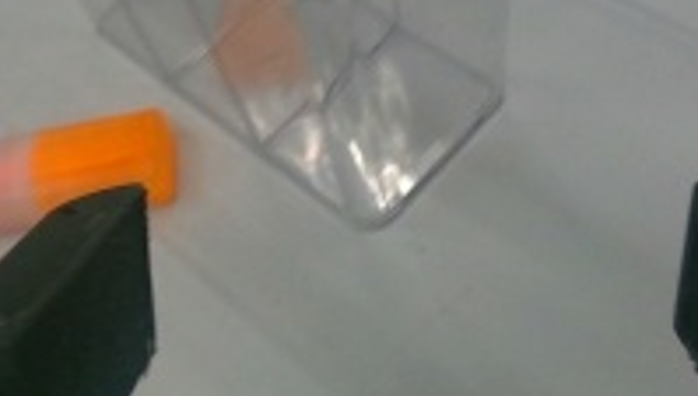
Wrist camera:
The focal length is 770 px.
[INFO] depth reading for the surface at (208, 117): 224 mm
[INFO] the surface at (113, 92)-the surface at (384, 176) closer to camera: The surface at (384, 176)
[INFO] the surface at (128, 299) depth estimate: 92 mm
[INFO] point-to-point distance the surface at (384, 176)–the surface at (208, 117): 60 mm
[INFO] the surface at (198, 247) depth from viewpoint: 202 mm
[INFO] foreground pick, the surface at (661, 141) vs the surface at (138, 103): The surface at (661, 141)
